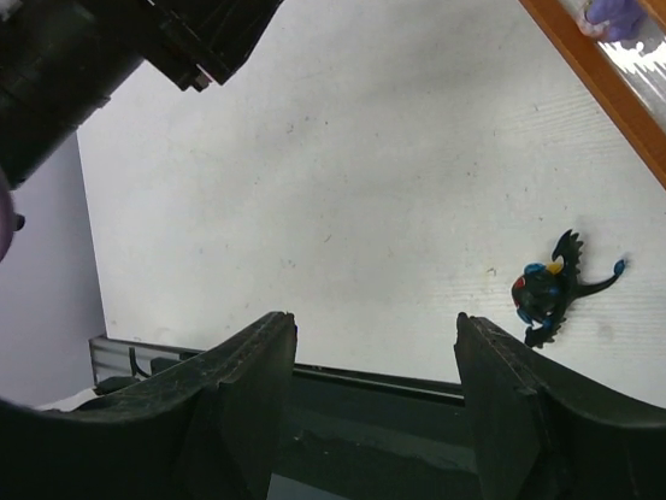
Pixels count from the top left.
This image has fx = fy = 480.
Which has less clearance from the photo's top edge, the black toy seen at (544, 292) or the purple toy seen at (612, 16)?
the purple toy

Suppose you trimmed away the left half of the picture. Would most of the purple toy seen at (612, 16) remain?
yes

